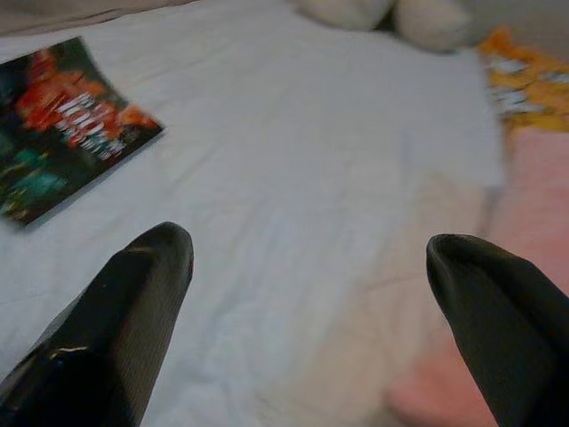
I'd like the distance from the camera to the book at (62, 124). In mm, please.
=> 379
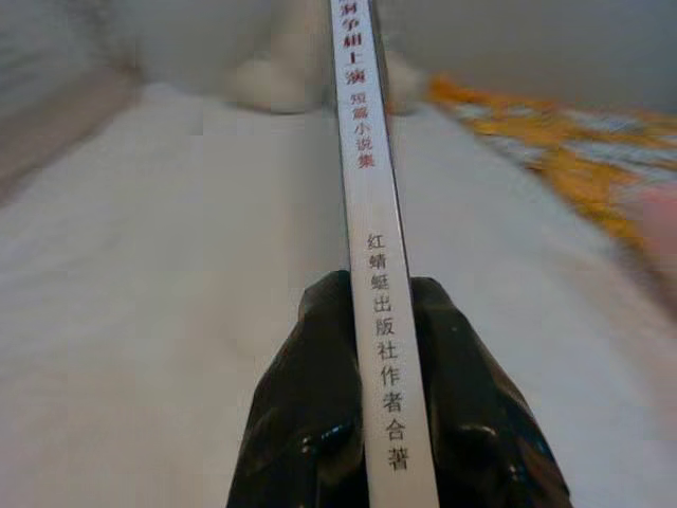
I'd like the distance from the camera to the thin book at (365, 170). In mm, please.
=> 84
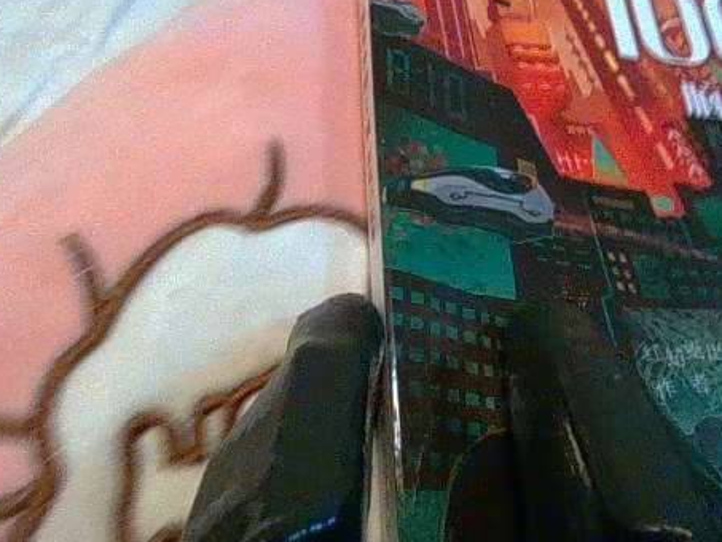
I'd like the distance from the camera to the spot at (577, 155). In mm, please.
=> 125
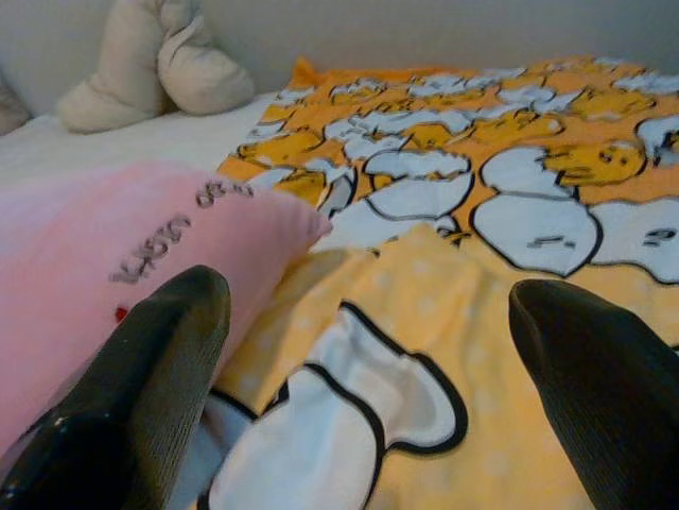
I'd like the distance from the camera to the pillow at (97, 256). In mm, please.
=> 221
